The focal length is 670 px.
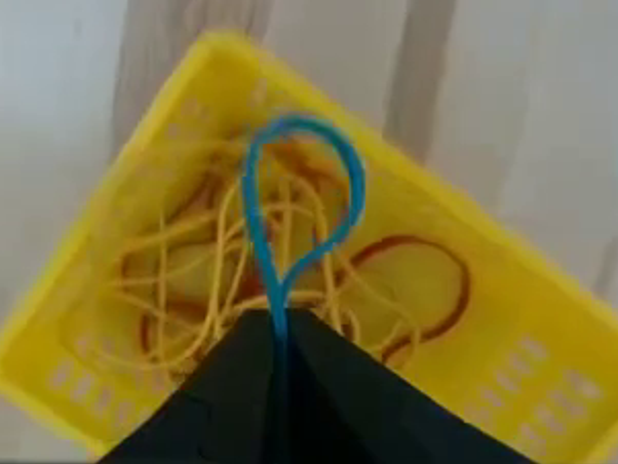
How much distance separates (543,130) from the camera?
0.780 ft

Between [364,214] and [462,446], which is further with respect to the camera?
[364,214]

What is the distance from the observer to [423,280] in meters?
0.238

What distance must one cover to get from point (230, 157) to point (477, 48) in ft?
0.296

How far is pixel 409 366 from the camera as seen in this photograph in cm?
24.1

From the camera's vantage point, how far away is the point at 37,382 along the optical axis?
18.7 centimetres

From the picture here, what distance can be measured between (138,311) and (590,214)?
0.160 m

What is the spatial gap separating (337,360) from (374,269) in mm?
150

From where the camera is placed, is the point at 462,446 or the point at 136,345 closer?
the point at 462,446

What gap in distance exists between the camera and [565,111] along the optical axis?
23.8 centimetres

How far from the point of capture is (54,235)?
22.5 centimetres

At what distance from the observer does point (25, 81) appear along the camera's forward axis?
216 mm

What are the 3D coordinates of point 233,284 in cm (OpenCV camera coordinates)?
(-2.6, 1.8, 22.3)

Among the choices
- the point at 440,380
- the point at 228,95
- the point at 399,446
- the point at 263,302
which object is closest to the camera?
the point at 399,446

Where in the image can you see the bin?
(72,362)

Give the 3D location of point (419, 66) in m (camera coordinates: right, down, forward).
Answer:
(0.036, -0.056, 0.230)

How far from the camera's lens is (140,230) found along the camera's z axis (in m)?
0.216
